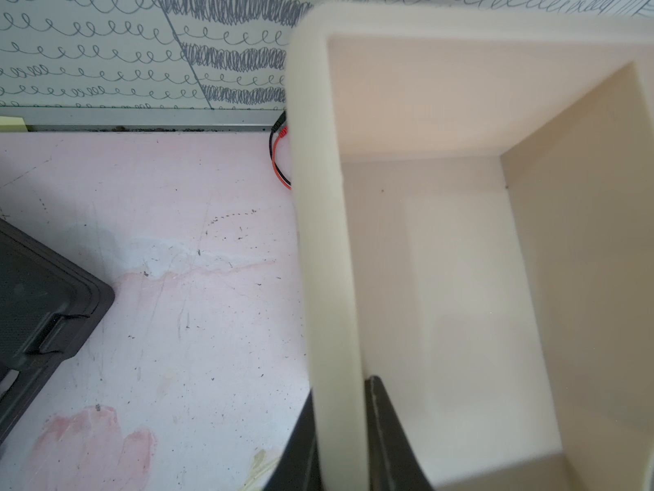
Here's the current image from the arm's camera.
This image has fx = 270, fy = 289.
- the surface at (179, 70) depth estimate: 11.9 in
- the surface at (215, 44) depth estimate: 10.8 in
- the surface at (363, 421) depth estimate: 2.7 in
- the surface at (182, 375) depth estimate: 12.0 in
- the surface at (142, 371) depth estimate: 11.9 in
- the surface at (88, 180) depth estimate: 12.9 in
